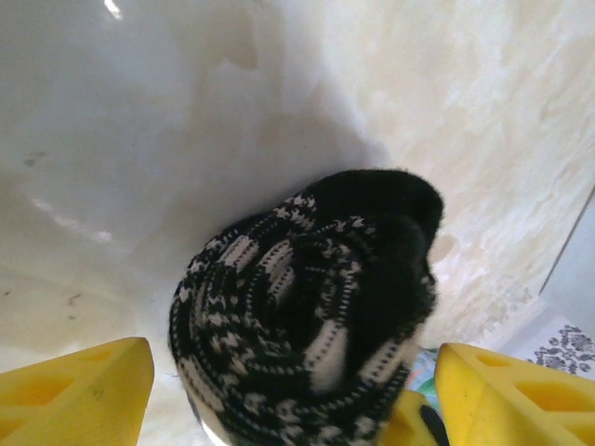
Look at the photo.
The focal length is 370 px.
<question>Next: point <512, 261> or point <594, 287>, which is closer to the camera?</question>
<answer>point <512, 261></answer>
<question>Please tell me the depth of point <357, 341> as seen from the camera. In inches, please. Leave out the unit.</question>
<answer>2.9</answer>
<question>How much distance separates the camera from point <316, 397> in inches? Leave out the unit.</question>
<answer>2.9</answer>
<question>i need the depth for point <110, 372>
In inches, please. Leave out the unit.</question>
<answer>2.9</answer>
